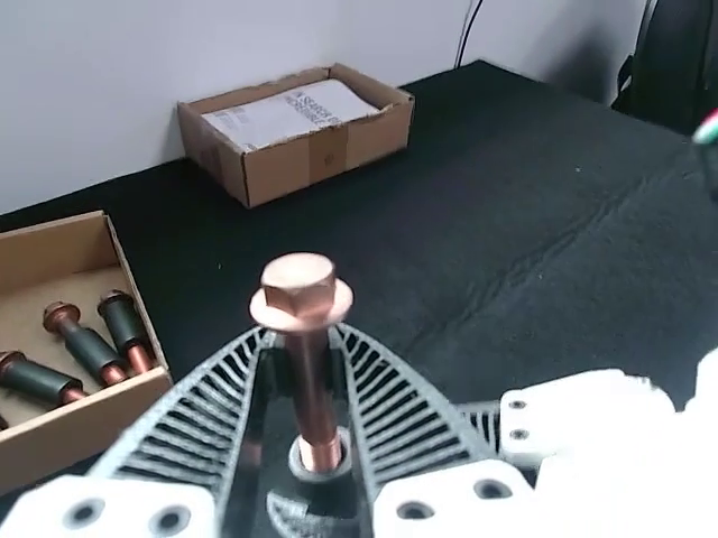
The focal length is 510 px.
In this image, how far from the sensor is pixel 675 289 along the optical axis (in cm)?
43.1

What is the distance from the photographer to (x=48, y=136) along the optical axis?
15.72 inches

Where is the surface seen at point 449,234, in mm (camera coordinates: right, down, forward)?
(89, -23, 456)

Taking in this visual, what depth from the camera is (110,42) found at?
394 millimetres

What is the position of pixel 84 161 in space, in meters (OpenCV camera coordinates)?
(-0.223, -0.083, 0.430)

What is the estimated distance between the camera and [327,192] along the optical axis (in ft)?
1.594

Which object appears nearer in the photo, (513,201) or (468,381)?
(468,381)

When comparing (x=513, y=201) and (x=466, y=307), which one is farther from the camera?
(x=513, y=201)

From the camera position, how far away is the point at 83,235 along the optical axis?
350mm

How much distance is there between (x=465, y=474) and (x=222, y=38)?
46.6 cm

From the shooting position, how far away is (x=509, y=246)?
45.3 cm

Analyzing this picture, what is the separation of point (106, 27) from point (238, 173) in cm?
14.3

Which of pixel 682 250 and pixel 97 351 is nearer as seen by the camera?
pixel 97 351

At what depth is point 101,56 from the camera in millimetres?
396

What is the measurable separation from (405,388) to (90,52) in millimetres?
402

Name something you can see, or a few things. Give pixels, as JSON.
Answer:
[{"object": "bolt", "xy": [301, 296]}]

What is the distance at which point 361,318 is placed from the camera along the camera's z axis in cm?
35.8

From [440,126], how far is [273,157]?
11.54 inches
